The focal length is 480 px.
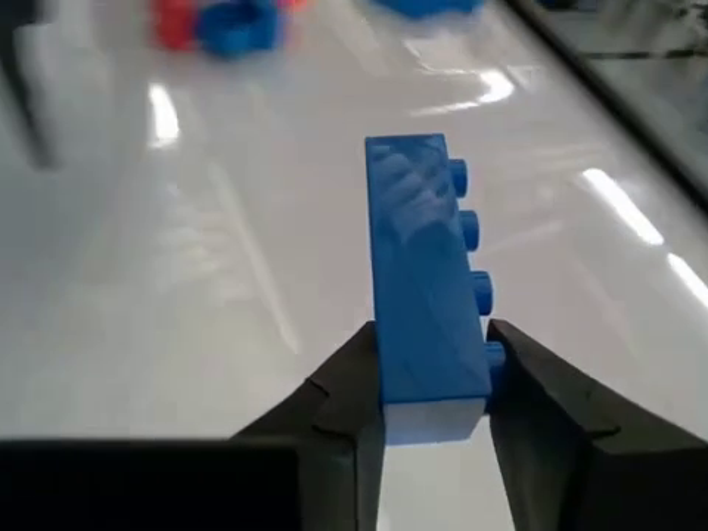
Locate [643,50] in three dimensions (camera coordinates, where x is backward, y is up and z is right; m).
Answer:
(-2.793, 1.317, 1.776)

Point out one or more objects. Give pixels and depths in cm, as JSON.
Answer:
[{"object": "long blue block", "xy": [424, 266], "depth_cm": 9.3}]

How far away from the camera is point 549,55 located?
0.510 m

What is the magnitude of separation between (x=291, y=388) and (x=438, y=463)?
7.9cm

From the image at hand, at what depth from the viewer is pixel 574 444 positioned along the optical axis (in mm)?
61

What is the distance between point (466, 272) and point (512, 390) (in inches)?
0.92

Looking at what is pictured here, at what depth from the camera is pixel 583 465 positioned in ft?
0.193

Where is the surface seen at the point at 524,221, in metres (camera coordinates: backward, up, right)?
(-0.341, 0.032, 0.124)

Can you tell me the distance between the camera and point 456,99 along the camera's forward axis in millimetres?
410

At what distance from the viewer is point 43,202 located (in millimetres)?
255

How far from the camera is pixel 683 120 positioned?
2.517 m

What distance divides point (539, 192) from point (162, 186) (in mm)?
266

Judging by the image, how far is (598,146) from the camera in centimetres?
42.6

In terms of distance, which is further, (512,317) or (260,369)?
(512,317)

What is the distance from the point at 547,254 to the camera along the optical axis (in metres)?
0.327

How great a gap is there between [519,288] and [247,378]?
17.8cm

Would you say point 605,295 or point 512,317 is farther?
point 605,295

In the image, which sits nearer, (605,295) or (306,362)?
(306,362)
